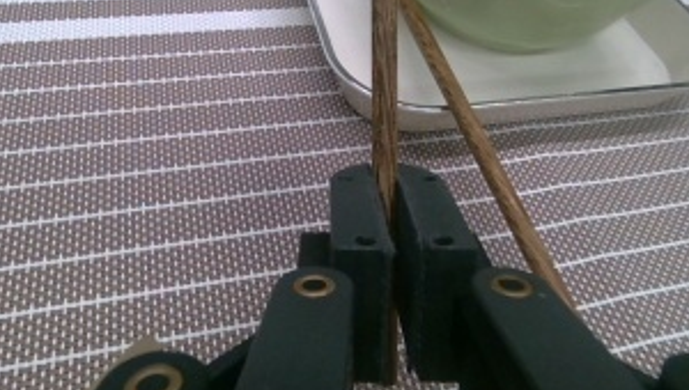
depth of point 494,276 The depth is 7.5 centimeters.
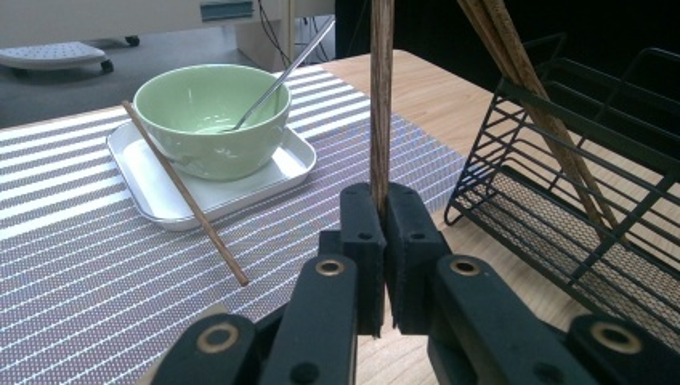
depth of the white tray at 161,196 The depth is 28.1 centimeters.
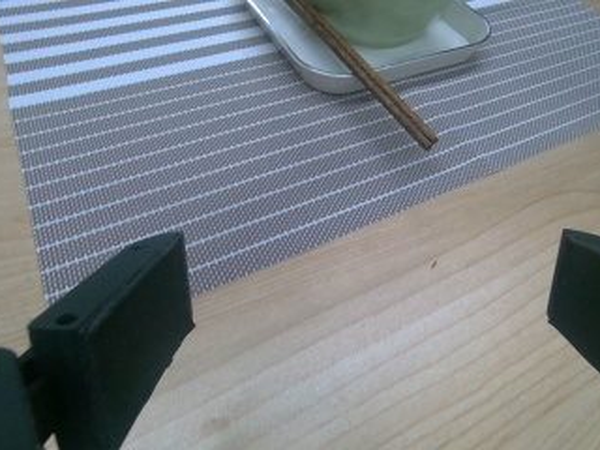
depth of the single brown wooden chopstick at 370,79 The depth is 22.9 centimeters.
